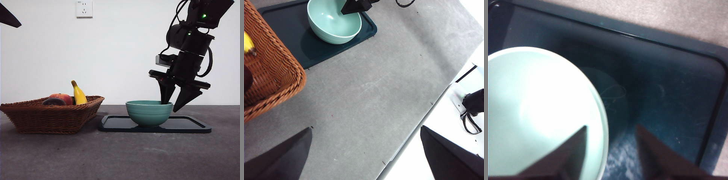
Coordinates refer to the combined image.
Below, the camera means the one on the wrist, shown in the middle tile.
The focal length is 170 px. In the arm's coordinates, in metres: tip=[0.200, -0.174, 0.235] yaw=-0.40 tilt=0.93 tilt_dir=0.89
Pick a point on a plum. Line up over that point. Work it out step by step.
Plum: at (246, 77)
Where the gripper would land: (323, 165)
Gap right in the picture ≈ -0.135 m
Gap up in the picture ≈ 0.107 m
Picture right, in the arm's axes = (cos(yaw), sin(yaw)) = (cos(-0.40), sin(-0.40)) = (0.921, -0.389)
Picture up, in the arm's axes = (-sin(yaw), cos(yaw)) = (0.389, 0.921)
Move = gap right · picture right + gap up · picture up = -0.135 · (0.921, -0.389) + 0.107 · (0.389, 0.921) = (-0.083, 0.151) m
Target = tip + move = (0.200, -0.174) + (-0.083, 0.151) = (0.117, -0.023) m
Distance to move = √((-0.083)² + 0.151²) = 0.172 m
Lined up already (within 0.02 m)? 0.172 ≥ 0.02, so no
